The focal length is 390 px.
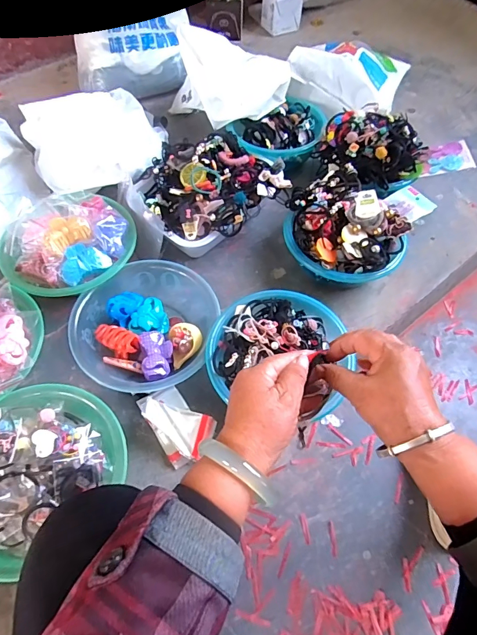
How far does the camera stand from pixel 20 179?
85.6cm

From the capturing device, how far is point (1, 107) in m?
1.026

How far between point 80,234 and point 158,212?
0.142m

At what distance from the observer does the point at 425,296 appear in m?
0.773

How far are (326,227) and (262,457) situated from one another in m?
0.514

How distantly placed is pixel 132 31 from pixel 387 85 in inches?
25.21

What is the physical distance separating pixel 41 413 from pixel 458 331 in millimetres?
902

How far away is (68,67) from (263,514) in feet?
4.157

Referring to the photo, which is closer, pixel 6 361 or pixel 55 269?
pixel 6 361

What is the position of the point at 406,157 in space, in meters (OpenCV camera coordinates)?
(0.328, -0.312, 0.770)

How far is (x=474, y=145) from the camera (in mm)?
1021

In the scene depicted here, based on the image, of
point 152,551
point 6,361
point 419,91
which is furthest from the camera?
point 419,91

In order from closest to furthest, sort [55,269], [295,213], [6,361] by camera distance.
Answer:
[6,361] < [55,269] < [295,213]

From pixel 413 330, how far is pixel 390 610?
567 millimetres

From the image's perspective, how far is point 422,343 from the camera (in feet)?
3.051

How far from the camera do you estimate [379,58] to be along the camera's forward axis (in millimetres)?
1010

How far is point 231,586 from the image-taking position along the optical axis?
0.885 feet

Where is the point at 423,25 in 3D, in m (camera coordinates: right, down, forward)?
(0.613, -0.970, 1.307)

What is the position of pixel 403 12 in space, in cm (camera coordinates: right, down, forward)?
(56.1, -104.1, 134.4)

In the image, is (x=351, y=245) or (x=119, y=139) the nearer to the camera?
(x=351, y=245)

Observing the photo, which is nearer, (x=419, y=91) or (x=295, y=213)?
(x=295, y=213)

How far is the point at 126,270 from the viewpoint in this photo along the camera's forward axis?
71.4 centimetres

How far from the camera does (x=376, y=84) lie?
0.966m
